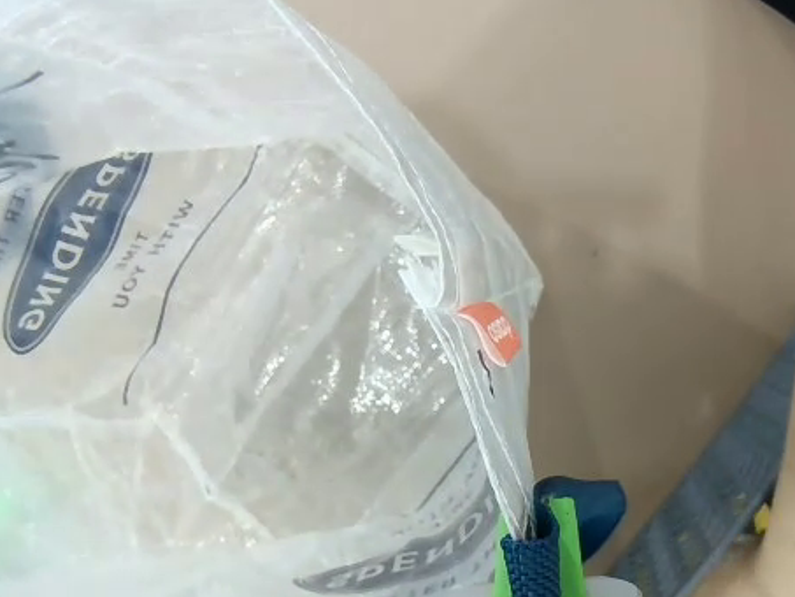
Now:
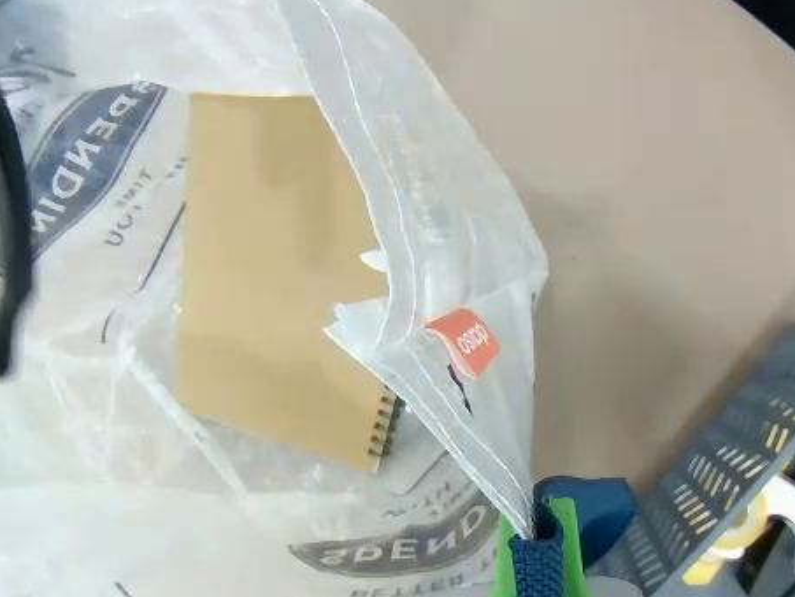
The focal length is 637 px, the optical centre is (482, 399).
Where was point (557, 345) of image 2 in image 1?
[563, 360]
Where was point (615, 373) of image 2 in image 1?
[623, 386]
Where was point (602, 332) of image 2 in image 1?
[609, 346]
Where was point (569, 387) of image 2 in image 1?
[577, 401]
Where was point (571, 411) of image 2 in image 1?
[580, 426]
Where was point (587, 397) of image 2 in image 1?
[595, 411]
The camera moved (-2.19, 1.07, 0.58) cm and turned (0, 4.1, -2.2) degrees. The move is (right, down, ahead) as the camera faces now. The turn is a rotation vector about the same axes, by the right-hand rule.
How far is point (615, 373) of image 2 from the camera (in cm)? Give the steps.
In image 1: (623, 386)
Lens distortion: small
Without the rotation = (623, 386) rotated by (0, -4.1, 2.2) degrees = (576, 391)
Parallax in x = 576 − 615 = -39 px
Pixels from centre = 576 − 482 = 94 px
Depth = (focal length × move right − pixels from centre × move ahead) / parallax = (637 × (-2.19) − 94 × 0.58) / (-39) = (-1395.03 − 54.52) / (-39) = -1449.55 / (-39) = 37.2 cm
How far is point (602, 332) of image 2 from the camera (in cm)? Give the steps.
In image 1: (609, 346)
Lens distortion: small
Without the rotation = (609, 346) rotated by (0, -4.1, 2.2) degrees = (564, 351)
Parallax in x = 564 − 602 = -38 px
Pixels from centre = 564 − 482 = 82 px
Depth = (focal length × move right − pixels from centre × move ahead) / parallax = (637 × (-2.19) − 82 × 0.58) / (-38) = (-1395.03 − 47.56) / (-38) = -1442.59 / (-38) = 38.0 cm
